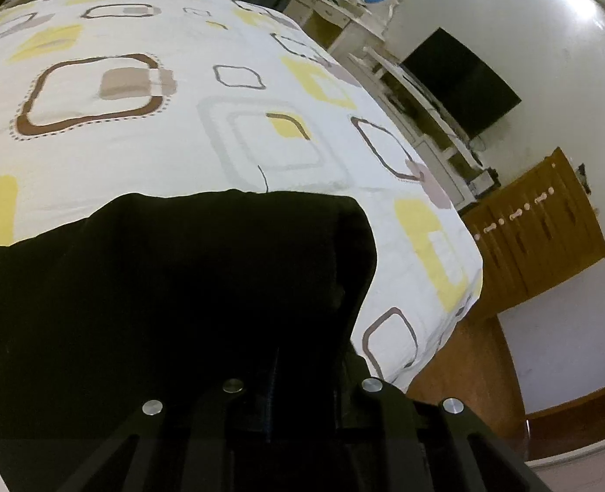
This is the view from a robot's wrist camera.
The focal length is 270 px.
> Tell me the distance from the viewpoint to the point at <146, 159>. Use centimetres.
25.0
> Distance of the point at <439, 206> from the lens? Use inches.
26.5
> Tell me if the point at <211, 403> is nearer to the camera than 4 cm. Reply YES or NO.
NO
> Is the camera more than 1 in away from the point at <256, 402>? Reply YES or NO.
YES
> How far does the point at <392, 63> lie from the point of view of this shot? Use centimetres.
159.3
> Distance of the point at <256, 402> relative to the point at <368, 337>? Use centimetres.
25.2
